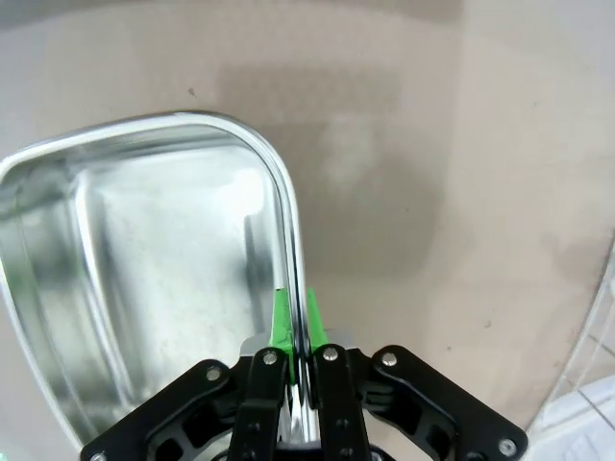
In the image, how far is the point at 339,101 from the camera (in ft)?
0.47

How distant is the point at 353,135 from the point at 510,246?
10.2 centimetres

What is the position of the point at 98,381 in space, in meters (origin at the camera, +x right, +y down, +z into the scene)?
(-0.134, 0.092, 0.183)

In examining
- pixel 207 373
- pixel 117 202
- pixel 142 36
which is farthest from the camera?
pixel 117 202

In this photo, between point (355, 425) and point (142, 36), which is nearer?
point (355, 425)

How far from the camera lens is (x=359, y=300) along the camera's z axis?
0.17m

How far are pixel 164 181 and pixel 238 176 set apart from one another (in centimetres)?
3.6

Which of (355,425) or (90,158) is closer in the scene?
(355,425)

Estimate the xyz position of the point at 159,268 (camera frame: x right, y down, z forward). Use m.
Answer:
(-0.075, 0.015, 0.165)

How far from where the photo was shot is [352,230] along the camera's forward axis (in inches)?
6.34

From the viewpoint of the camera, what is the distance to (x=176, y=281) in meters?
0.17

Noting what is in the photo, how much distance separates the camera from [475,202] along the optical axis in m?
0.16

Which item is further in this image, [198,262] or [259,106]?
[198,262]

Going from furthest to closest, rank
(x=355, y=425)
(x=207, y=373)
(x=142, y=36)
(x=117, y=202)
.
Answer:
(x=117, y=202), (x=142, y=36), (x=207, y=373), (x=355, y=425)

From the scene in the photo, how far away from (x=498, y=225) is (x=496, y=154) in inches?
1.43

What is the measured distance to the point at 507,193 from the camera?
156mm

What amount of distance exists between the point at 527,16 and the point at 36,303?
1.053 ft

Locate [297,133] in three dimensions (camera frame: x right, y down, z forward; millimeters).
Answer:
(-4, -46, 148)

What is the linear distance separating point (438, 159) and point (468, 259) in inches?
2.12

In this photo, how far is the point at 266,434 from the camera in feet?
0.24

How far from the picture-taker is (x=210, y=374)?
0.10 meters

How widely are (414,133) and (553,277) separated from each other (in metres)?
0.12

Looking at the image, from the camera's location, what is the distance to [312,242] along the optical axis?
0.16 m
